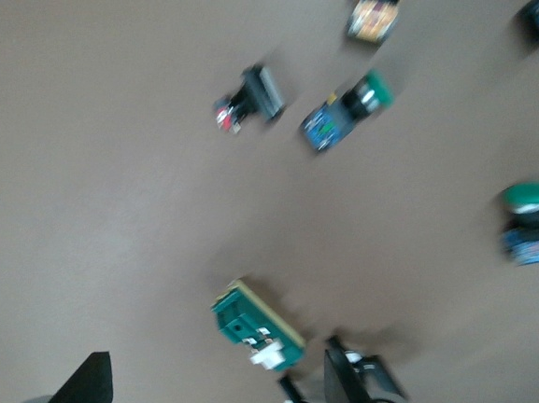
Operator: Tell me whether the jaws would still fall short of the switch near (x=260, y=326) once pushed 40 cm along their axis.
Robot: No.
Operator: can u tell if the switch near (x=260, y=326) is left or right of gripper
Robot: Right.
